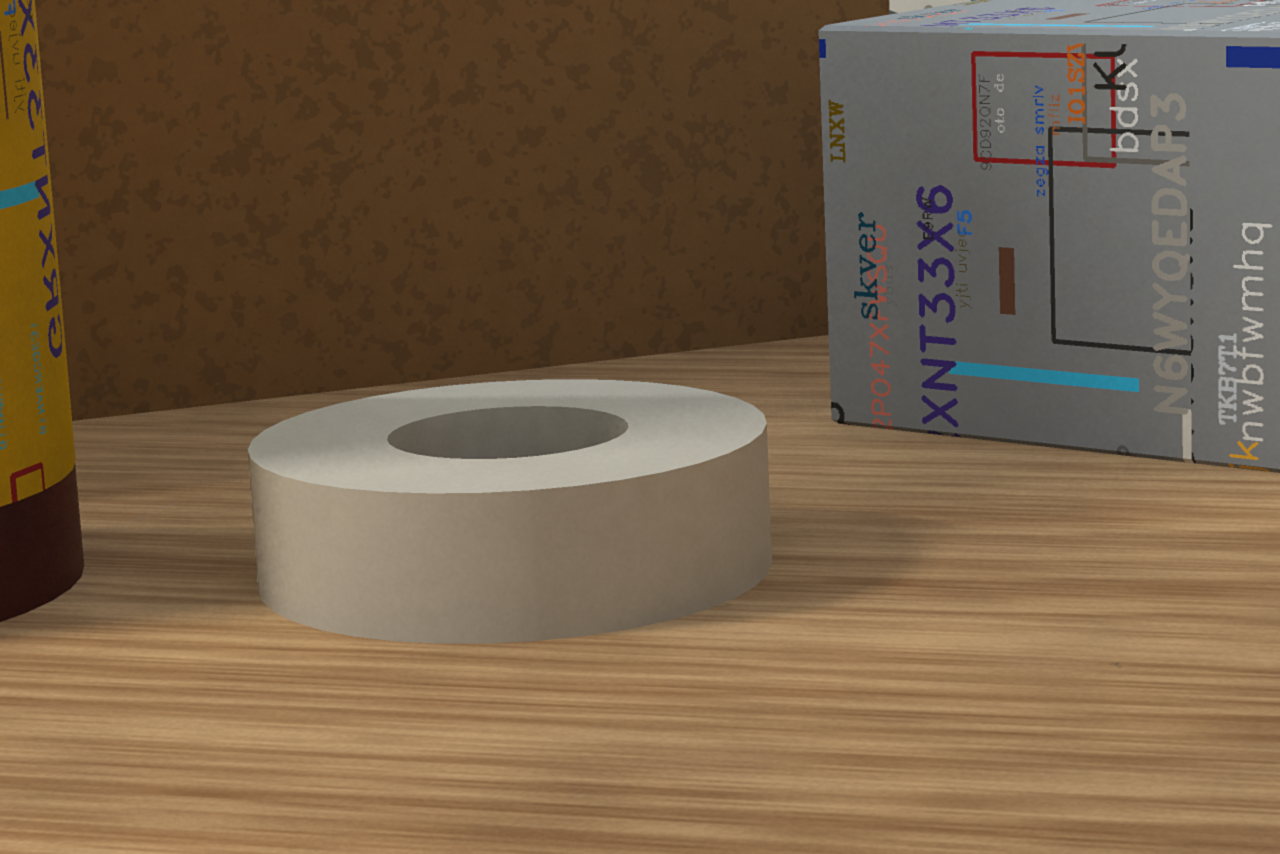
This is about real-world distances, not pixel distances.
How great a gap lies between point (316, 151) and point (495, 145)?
0.032 m

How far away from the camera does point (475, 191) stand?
52.3cm

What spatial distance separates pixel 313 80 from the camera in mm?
510

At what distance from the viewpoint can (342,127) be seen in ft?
1.683

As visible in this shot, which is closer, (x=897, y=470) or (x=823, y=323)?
(x=897, y=470)

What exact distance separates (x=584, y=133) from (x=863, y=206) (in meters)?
0.080

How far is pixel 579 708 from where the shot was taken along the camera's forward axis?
336 millimetres

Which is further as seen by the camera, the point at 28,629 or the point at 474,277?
the point at 474,277

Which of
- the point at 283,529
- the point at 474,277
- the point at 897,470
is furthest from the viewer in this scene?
the point at 474,277

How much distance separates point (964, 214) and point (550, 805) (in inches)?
6.89

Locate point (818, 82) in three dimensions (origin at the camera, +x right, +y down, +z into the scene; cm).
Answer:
(3.3, -6.3, 54.2)

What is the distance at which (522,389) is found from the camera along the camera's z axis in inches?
16.50

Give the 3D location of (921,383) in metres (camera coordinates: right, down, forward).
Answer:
(0.044, -0.007, 0.464)

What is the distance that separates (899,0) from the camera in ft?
4.058

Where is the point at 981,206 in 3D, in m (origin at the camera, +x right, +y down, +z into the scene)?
(0.052, -0.034, 0.451)

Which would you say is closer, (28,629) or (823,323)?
(28,629)

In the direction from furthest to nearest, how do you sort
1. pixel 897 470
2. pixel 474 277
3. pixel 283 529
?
1. pixel 474 277
2. pixel 897 470
3. pixel 283 529

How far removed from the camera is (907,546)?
1.309 ft

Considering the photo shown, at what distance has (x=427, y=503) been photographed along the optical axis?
0.360m

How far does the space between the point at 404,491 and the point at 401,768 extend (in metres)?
0.052

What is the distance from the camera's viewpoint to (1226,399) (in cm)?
43.2

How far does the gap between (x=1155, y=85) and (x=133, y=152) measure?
0.176 m
